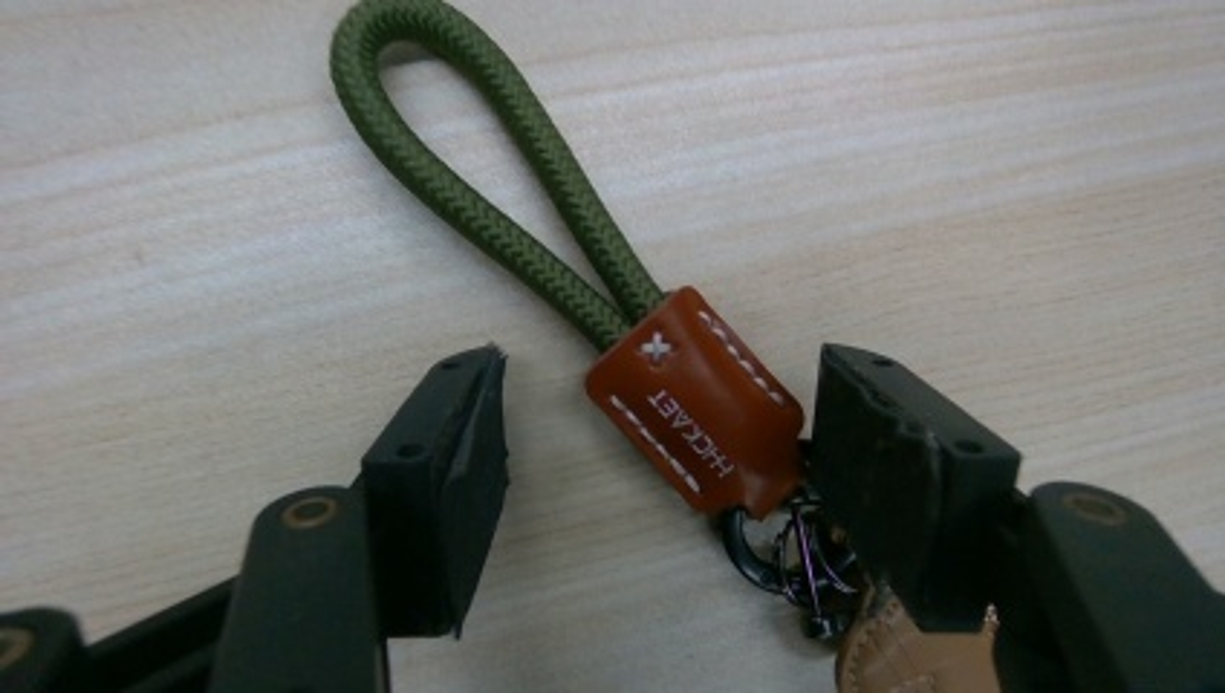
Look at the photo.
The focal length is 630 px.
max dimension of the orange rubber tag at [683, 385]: 38 mm
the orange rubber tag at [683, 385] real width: 24 mm
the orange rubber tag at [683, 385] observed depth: 100 mm
